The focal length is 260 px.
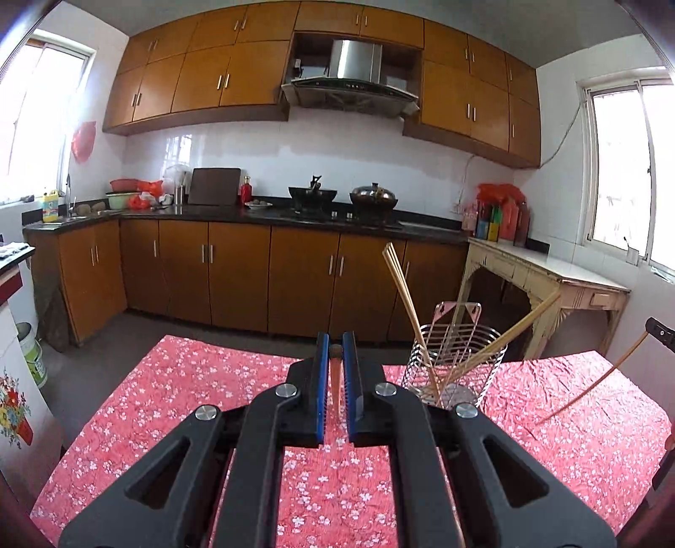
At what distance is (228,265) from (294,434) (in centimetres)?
146.9

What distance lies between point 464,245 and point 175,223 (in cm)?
171.8

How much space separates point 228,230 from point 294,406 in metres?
1.424

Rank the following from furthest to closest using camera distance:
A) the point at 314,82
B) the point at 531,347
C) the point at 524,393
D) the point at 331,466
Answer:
the point at 314,82 → the point at 531,347 → the point at 524,393 → the point at 331,466

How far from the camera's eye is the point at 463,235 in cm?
170.4

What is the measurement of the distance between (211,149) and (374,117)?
4.185ft

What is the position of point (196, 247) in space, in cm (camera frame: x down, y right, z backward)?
(-15.6, -81.3, -135.2)

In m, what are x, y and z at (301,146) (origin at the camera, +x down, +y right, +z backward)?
(-0.933, -0.264, -1.734)

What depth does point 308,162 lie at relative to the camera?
1772 mm

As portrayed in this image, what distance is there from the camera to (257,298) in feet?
4.816

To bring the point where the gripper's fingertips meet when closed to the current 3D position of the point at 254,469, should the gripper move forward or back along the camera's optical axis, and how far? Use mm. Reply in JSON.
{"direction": "back", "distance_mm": 86}

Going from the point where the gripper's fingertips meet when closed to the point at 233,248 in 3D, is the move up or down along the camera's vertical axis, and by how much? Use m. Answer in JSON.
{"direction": "up", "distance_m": 0.175}

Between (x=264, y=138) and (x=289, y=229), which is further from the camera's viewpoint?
(x=264, y=138)

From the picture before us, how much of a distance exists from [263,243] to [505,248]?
1.287 metres

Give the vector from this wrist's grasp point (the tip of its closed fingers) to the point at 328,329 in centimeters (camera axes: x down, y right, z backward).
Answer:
(29.7, -5.0, -142.4)

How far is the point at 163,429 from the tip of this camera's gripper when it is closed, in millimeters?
294

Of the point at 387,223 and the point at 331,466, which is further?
the point at 387,223

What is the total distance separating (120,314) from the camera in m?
1.378

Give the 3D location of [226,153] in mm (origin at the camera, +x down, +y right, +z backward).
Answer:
(-926, -845, -1715)

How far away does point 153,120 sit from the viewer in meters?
1.323

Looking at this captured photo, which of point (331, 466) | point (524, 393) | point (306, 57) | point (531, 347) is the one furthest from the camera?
point (306, 57)

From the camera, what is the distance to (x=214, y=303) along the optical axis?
4.817ft

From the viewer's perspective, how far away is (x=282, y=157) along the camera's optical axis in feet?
5.745

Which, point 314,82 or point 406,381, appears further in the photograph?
point 314,82

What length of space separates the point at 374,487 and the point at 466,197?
7.030 feet

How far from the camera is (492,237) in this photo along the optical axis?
68.67 inches

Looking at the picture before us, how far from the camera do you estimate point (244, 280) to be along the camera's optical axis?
1.429 metres
